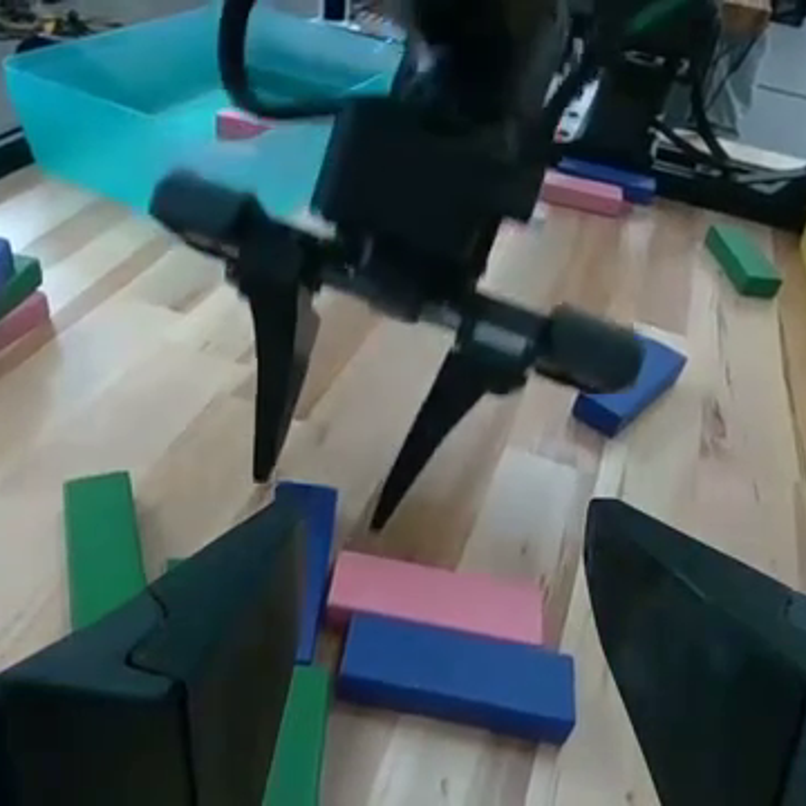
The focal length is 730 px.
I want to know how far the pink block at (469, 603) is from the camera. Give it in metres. The range from the camera to the pink block at (469, 603) is 0.252 m.
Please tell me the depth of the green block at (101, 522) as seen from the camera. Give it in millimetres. In camera coordinates, the green block at (101, 522) has a depth of 257 mm.
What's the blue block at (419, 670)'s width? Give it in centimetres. Measured across, the blue block at (419, 670) comes to 2.7 cm.
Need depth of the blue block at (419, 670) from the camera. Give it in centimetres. Measured from the camera, the blue block at (419, 670) is 23.0 cm away.
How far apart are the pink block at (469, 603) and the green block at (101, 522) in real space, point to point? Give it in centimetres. The actual distance between the pink block at (469, 603) and the green block at (101, 522) is close to 13.3 cm.
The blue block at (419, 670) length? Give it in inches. Based on the photo, the length of the blue block at (419, 670) is estimated at 2.9 in.
